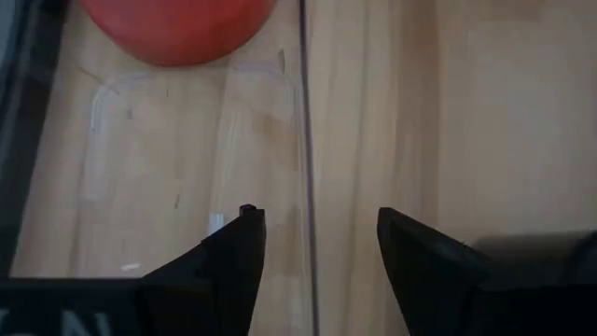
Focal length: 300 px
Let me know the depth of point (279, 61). Point (279, 61) lies at roughly 0.206 m from the camera.
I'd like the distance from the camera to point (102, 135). Relative to the camera, point (102, 135) sits at a depth of 0.205 m.
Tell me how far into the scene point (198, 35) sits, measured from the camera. From where the picture was taken, point (198, 35) is about 0.196 m away.
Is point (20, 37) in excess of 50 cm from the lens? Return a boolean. false
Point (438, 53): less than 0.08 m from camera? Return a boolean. false
